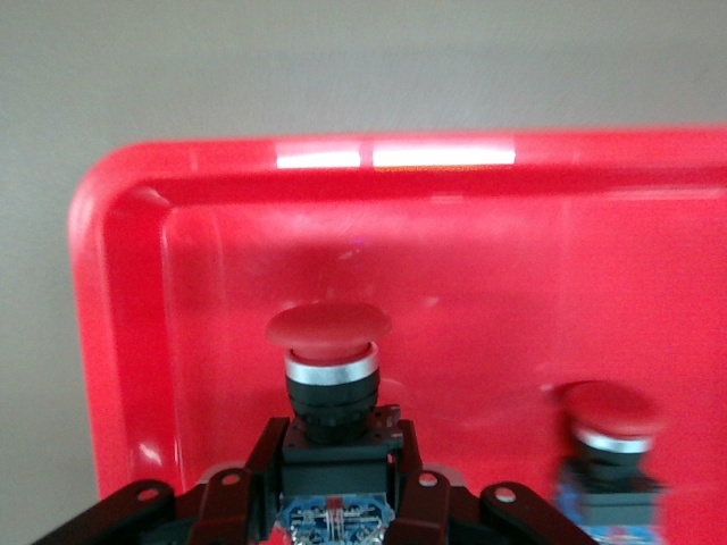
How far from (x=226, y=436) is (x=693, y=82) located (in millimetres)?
266

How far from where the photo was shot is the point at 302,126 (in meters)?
0.19

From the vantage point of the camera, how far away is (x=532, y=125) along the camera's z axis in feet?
0.64

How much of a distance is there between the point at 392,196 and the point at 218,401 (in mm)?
125

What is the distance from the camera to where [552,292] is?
20.2cm

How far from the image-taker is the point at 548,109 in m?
0.19

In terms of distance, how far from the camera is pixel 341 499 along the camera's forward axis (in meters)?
0.13

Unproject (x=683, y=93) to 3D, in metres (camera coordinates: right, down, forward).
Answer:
(0.140, -0.081, 0.193)

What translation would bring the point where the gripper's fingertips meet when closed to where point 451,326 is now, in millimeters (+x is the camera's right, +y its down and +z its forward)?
(49, -40, 40)

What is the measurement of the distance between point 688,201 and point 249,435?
23.0cm

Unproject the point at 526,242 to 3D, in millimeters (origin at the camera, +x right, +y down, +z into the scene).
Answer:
(72, -16, 199)

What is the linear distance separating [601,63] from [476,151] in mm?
85

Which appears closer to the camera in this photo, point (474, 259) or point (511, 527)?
point (511, 527)

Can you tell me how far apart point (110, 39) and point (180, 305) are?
0.12 metres

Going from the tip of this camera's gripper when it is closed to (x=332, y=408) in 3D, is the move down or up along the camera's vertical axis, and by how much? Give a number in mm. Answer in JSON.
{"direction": "up", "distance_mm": 23}

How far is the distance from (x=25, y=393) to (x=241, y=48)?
190mm

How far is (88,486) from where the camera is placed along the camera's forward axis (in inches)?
8.46

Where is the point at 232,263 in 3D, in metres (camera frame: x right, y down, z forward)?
(-0.061, -0.006, 0.199)

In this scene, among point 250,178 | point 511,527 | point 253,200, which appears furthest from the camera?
point 253,200

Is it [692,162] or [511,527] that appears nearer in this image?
[511,527]

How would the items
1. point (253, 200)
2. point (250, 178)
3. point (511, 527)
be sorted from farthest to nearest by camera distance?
point (253, 200), point (250, 178), point (511, 527)

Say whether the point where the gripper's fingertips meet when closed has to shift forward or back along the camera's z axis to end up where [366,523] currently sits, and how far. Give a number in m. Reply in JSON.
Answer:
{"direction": "back", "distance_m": 0.030}

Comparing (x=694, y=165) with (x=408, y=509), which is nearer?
(x=408, y=509)

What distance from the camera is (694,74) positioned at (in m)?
0.19

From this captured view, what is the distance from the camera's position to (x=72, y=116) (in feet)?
0.63

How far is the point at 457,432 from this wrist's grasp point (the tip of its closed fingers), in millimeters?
72

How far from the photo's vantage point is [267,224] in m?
0.20
